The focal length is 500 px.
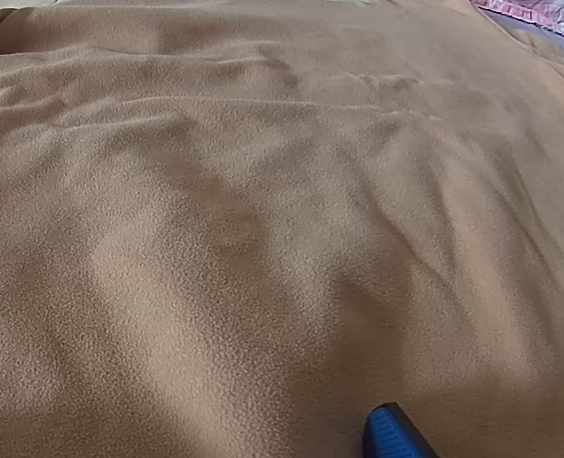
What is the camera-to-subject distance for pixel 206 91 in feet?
0.729

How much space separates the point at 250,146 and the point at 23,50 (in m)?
0.147

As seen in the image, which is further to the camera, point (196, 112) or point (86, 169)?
point (196, 112)

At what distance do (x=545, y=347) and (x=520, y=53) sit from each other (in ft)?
0.909

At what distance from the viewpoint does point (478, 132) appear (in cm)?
24.1

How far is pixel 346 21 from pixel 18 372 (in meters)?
0.309

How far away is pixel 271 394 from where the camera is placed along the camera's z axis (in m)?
0.117

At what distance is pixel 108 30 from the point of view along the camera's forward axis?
253 mm

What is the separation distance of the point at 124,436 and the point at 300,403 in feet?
0.141

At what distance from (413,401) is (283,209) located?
3.00 inches

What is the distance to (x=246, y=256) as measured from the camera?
150 mm

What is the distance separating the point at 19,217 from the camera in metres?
0.145

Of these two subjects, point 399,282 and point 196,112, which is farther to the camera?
point 196,112

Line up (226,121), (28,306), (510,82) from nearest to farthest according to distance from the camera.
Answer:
(28,306)
(226,121)
(510,82)

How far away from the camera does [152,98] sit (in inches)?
8.20

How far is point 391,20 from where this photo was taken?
35.3 cm

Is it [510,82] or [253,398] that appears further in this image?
[510,82]

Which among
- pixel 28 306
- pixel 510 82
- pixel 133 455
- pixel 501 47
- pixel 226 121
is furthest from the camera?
pixel 501 47

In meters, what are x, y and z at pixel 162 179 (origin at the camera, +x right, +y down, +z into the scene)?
(-0.041, -0.017, 0.169)

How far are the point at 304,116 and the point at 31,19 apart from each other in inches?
6.43

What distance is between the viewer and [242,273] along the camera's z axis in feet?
0.471

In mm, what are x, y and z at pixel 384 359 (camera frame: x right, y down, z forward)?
(29, 35, 132)

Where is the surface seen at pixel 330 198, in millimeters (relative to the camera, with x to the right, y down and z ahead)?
(18, -11, 178)
